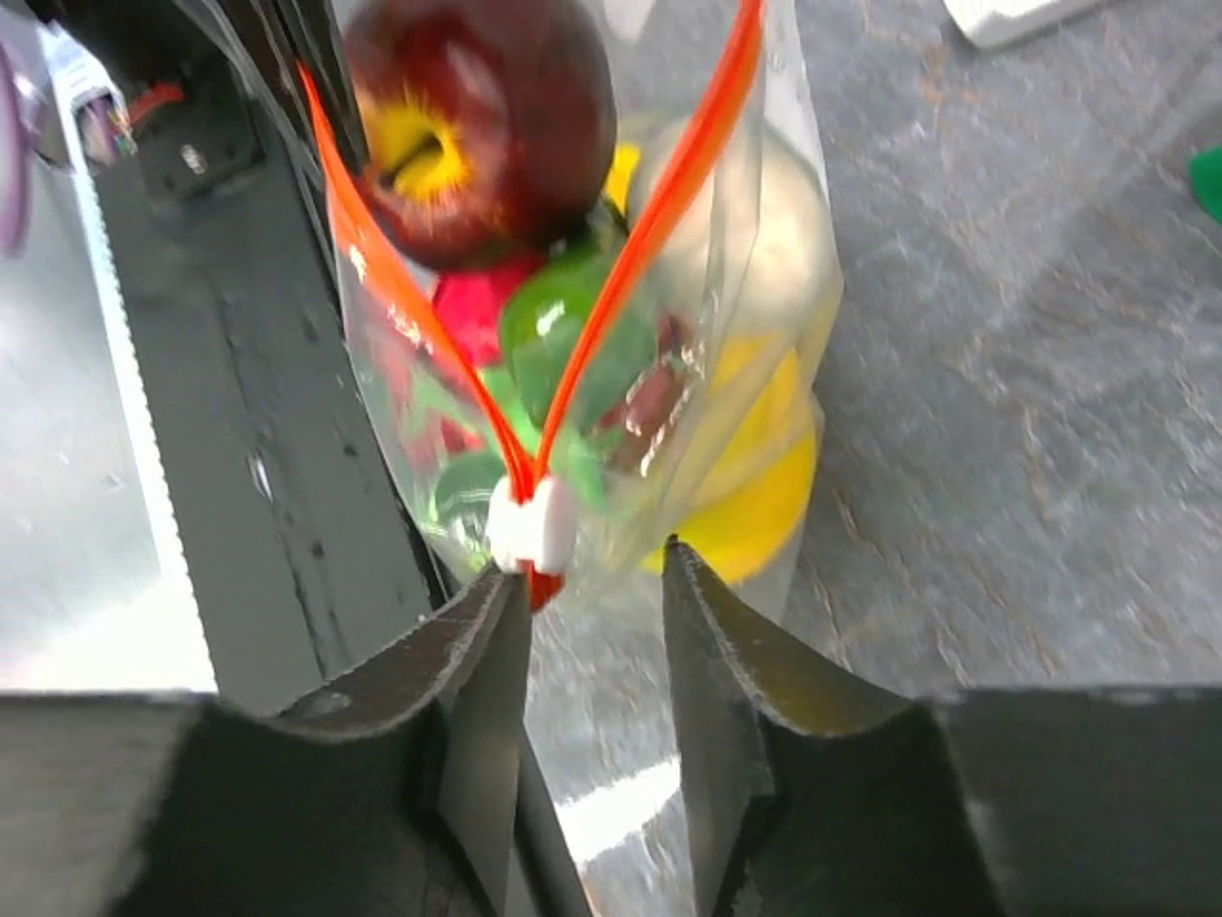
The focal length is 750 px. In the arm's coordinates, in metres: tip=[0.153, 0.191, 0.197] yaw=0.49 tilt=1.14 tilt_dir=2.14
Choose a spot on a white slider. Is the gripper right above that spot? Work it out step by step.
White slider: at (531, 533)
Spot straight below the gripper: (597, 564)
Gap right in the picture ~ -0.005 m
Gap up in the picture ~ 0.001 m
Picture right, in the arm's axes = (cos(yaw), sin(yaw)) = (cos(0.49), sin(0.49)) = (0.882, 0.471)
Picture up, in the arm's axes = (-sin(yaw), cos(yaw)) = (-0.471, 0.882)
Move = gap right * picture right + gap up * picture up = -0.005 * (0.882, 0.471) + 0.001 * (-0.471, 0.882) = (-0.005, -0.001) m
Goal = tip + move = (0.153, 0.191) + (-0.005, -0.001) = (0.148, 0.190) m
Distance to move = sqrt((-0.005)**2 + (-0.001)**2) = 0.005 m
Lined up (within 0.02 m)? 0.005 < 0.02, so yes
